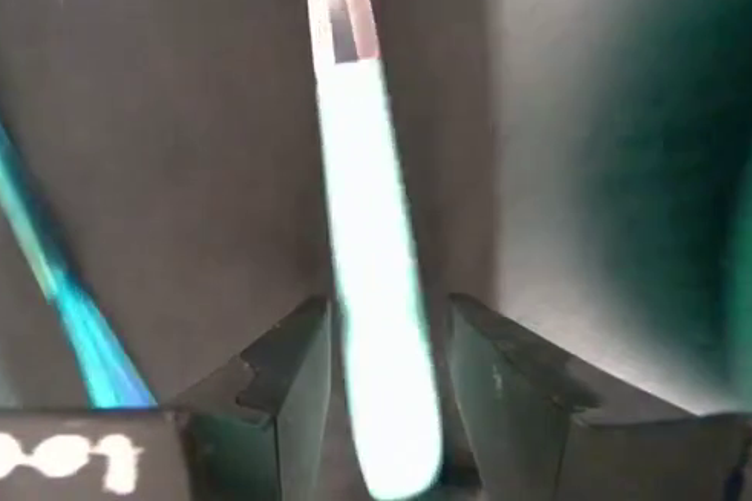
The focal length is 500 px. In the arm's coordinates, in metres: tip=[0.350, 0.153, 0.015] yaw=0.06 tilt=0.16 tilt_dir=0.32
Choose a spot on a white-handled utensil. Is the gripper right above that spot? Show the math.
White-handled utensil: pixel (368, 270)
Where the gripper would land: (386, 301)
Error right in the picture ≈ -0.005 m
Error up in the picture ≈ 0.008 m
Picture right, in the arm's axes = (cos(yaw), sin(yaw)) = (cos(0.06), sin(0.06)) = (0.998, 0.060)
Picture up, in the arm's axes = (-sin(yaw), cos(yaw)) = (-0.060, 0.998)
Move = error right · picture right + error up · picture up = -0.005 · (0.998, 0.060) + 0.008 · (-0.060, 0.998) = (-0.005, 0.008) m
Target = tip + move = (0.350, 0.153) + (-0.005, 0.008) = (0.345, 0.161) m
Length of the move = √((-0.005)² + 0.008²) = 0.009 m
Lined up (within 0.02 m)? 0.009 < 0.02, so yes
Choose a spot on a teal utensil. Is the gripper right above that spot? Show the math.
Teal utensil: pixel (14, 201)
Where the gripper would land: (386, 301)
Error right in the picture ≈ -0.082 m
Error up in the picture ≈ 0.025 m
Picture right, in the arm's axes = (cos(yaw), sin(yaw)) = (cos(0.06), sin(0.06)) = (0.998, 0.060)
Picture up, in the arm's axes = (-sin(yaw), cos(yaw)) = (-0.060, 0.998)
Move = error right · picture right + error up · picture up = -0.082 · (0.998, 0.060) + 0.025 · (-0.060, 0.998) = (-0.083, 0.020) m
Target = tip + move = (0.350, 0.153) + (-0.083, 0.020) = (0.267, 0.173) m
Length of the move = √((-0.083)² + 0.020²) = 0.085 m
Lined up (within 0.02 m)? 0.085 ≥ 0.02, so no
